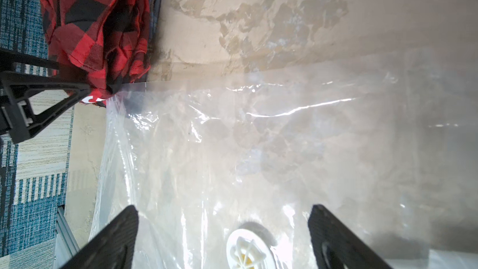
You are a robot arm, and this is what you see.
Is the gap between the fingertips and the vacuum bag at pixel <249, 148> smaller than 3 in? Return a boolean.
False
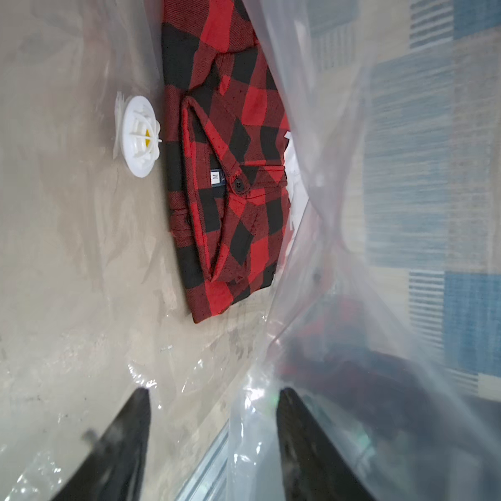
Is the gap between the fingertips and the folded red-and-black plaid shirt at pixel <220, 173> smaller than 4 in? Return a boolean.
False
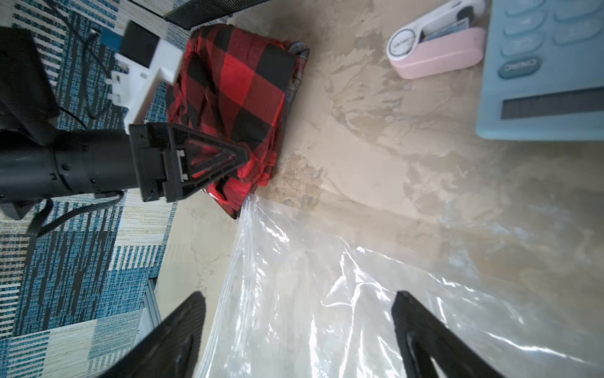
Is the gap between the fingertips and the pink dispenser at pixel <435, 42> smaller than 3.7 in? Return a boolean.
False
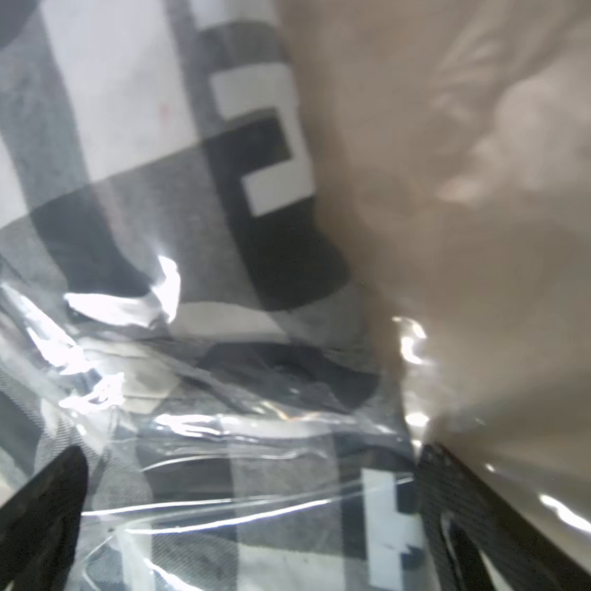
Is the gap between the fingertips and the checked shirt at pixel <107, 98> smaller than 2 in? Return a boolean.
False
